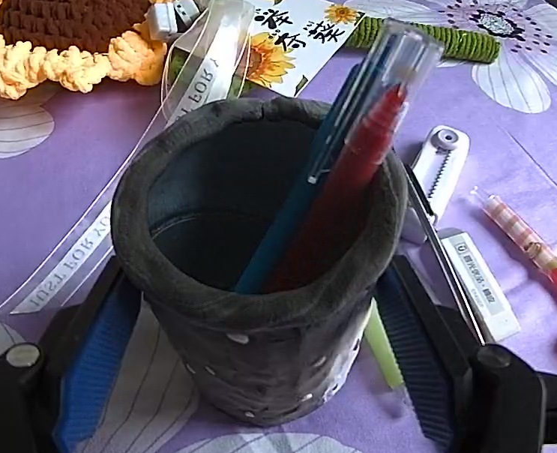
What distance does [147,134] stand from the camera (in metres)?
0.253

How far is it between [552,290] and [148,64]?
10.77 inches

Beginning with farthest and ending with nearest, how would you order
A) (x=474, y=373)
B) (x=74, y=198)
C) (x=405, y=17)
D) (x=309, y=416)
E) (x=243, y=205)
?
(x=405, y=17) → (x=74, y=198) → (x=309, y=416) → (x=243, y=205) → (x=474, y=373)

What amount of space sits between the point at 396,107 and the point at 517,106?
9.30 inches

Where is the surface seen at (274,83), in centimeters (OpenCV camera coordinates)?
(-0.2, -8.3, 25.8)

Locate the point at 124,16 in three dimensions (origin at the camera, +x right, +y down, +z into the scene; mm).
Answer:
(-107, -142, 279)

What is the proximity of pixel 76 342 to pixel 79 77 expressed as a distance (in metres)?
0.212

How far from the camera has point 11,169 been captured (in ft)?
0.829

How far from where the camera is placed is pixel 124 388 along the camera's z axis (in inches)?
6.76

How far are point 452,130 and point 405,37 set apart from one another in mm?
165

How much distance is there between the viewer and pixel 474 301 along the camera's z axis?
0.601 feet

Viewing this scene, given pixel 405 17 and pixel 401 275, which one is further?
pixel 405 17

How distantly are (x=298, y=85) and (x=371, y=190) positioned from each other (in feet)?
0.553

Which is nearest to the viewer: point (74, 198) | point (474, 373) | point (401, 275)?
point (474, 373)

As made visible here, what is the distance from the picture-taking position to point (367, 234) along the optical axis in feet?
0.328

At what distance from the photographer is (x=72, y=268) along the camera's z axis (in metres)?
0.209

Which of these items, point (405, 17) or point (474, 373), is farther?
point (405, 17)

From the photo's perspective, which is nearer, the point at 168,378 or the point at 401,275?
the point at 401,275

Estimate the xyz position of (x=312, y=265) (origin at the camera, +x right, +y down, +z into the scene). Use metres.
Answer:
(0.009, 0.010, 0.121)

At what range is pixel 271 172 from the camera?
137mm

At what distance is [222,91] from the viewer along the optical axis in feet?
0.829

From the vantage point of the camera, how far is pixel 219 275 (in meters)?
0.158

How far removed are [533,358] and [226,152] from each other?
15.6 cm
